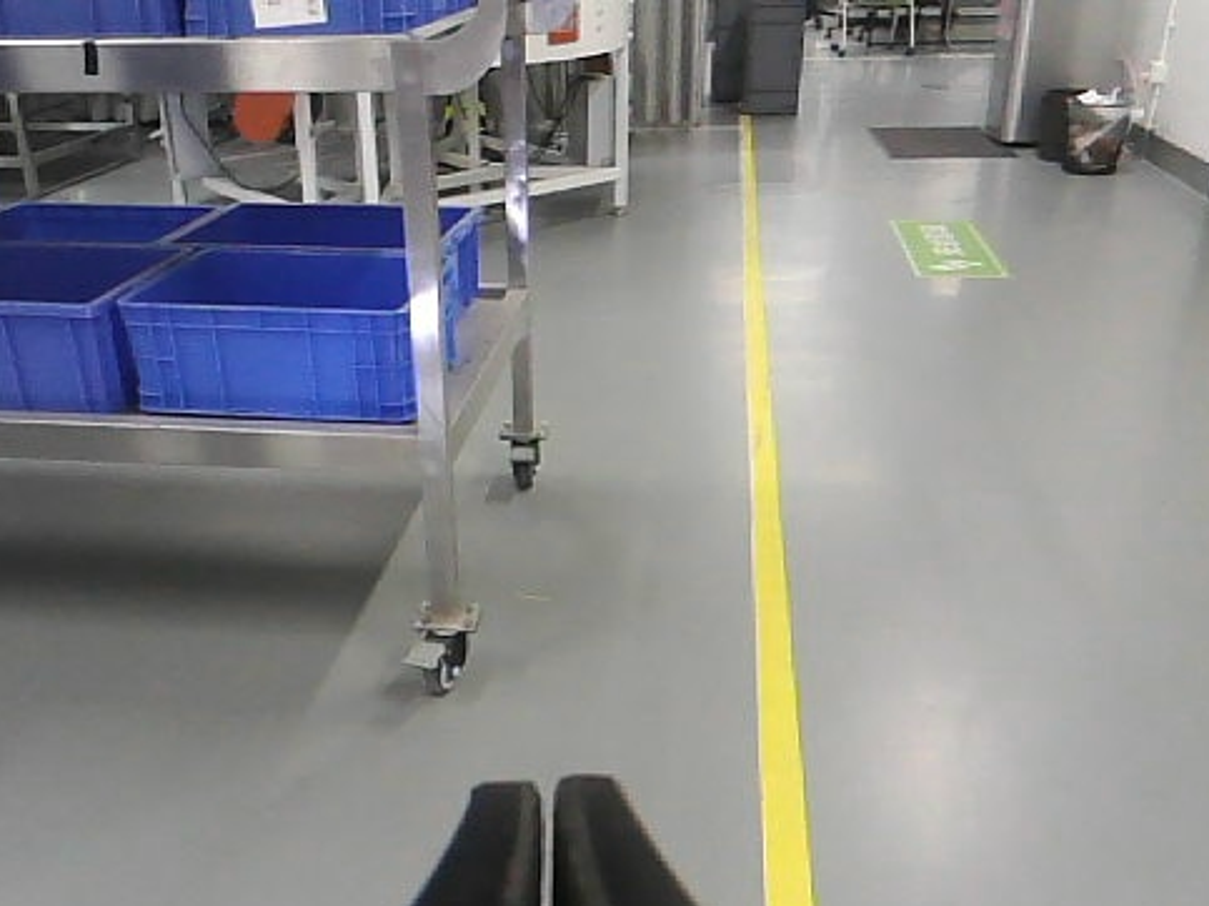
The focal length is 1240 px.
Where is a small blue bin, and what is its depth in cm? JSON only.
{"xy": [53, 218], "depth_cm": 229.6}
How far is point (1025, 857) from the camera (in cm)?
146.1
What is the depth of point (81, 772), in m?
1.658
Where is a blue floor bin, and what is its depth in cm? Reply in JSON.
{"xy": [299, 336], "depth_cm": 169.3}
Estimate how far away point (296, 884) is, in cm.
144.9
